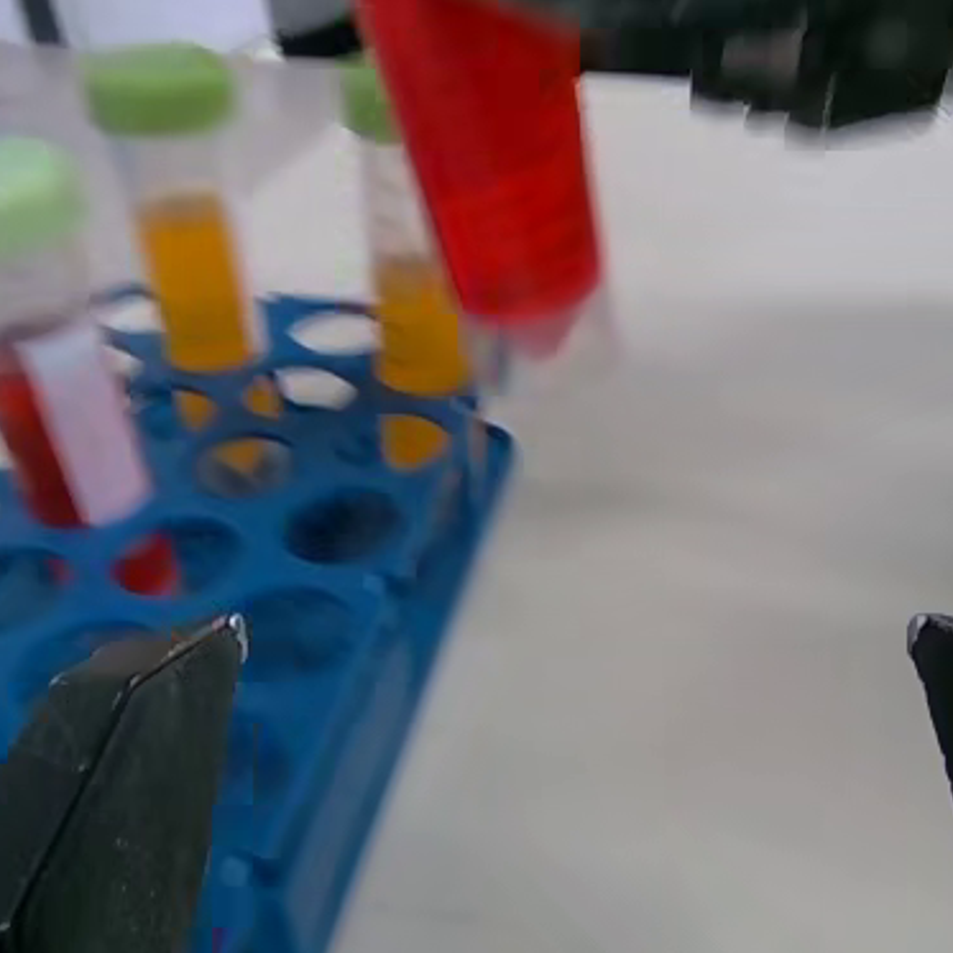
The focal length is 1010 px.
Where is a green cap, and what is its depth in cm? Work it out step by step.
Position in the image: (159, 88)
Opposite edges: (85, 89), (233, 89)
Span in pixels = 233 − 85 = 148 px
True span ≈ 3.4 cm
Depth = focal length × true span / span in pixels = 1010 × 3.4 / 148 = 23.2 cm
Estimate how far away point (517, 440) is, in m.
0.33
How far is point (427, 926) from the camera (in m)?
0.20
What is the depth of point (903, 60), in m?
0.15
